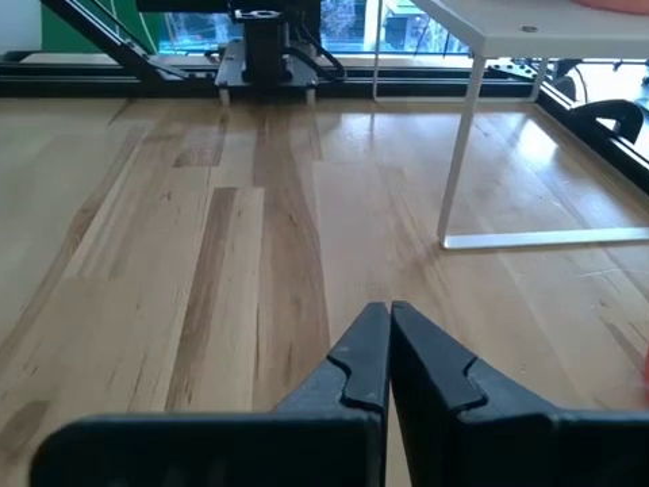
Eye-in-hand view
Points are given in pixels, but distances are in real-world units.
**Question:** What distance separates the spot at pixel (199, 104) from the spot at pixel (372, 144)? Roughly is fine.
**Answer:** ~9 inches.

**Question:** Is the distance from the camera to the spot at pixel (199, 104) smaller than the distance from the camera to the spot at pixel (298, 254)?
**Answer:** No.

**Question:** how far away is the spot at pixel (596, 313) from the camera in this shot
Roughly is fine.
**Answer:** ~11 inches.

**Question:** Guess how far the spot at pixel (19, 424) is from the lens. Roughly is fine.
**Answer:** ~9 inches.

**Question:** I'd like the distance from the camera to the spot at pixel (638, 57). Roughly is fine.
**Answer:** ~10 inches.

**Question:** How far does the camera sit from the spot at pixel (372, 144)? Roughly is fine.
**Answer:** ~18 inches.

